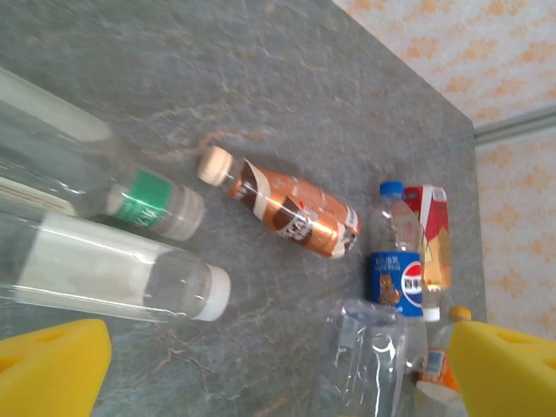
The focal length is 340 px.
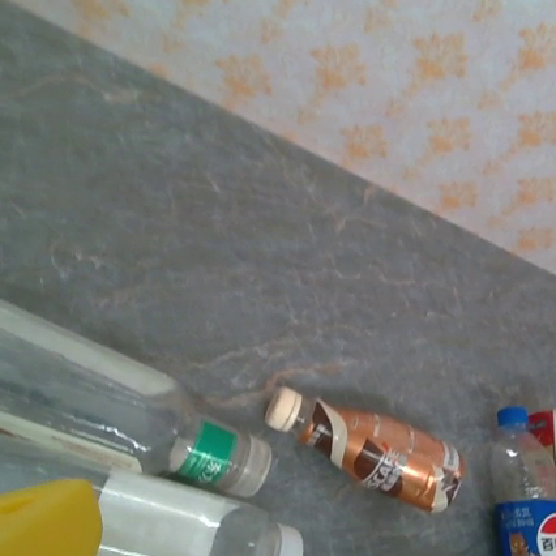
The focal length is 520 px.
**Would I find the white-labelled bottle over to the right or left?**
left

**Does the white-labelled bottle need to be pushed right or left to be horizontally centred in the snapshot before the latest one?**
right

